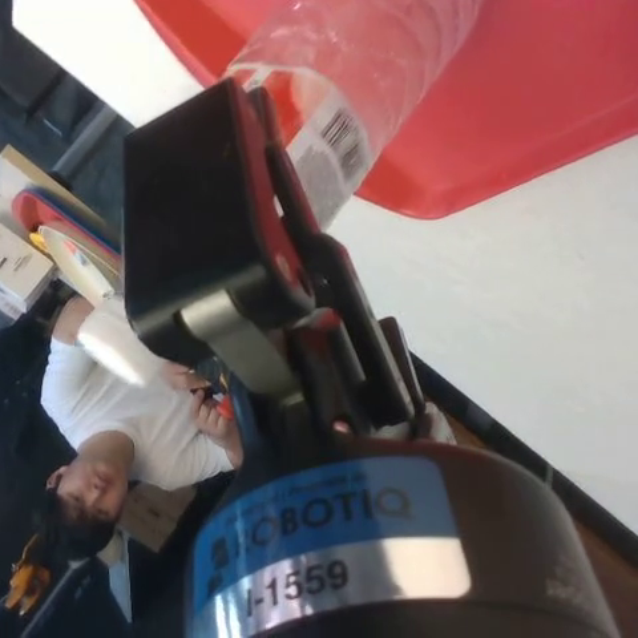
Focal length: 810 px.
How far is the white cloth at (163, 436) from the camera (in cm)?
204.3
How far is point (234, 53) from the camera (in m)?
0.49
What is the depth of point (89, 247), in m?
1.29
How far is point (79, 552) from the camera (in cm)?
191.1
